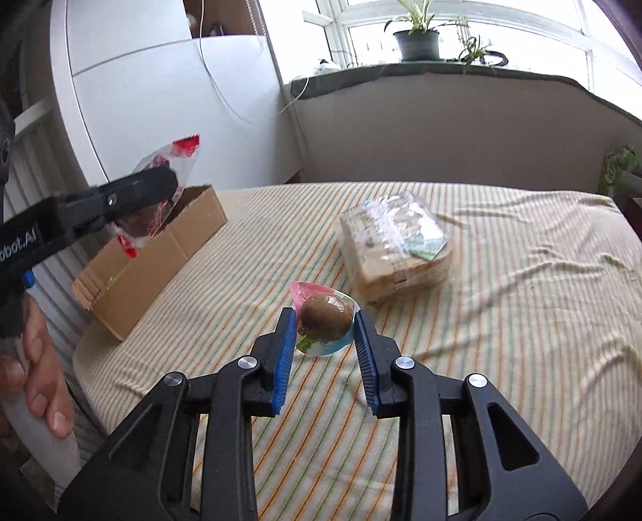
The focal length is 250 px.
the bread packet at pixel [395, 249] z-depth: 7.2 in
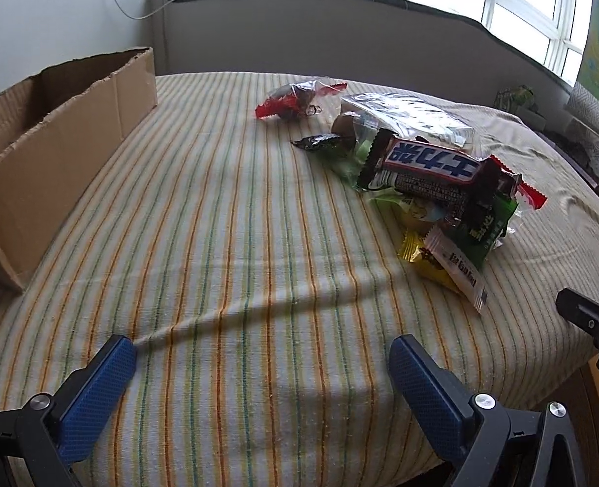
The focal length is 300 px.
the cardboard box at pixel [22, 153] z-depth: 3.3 in
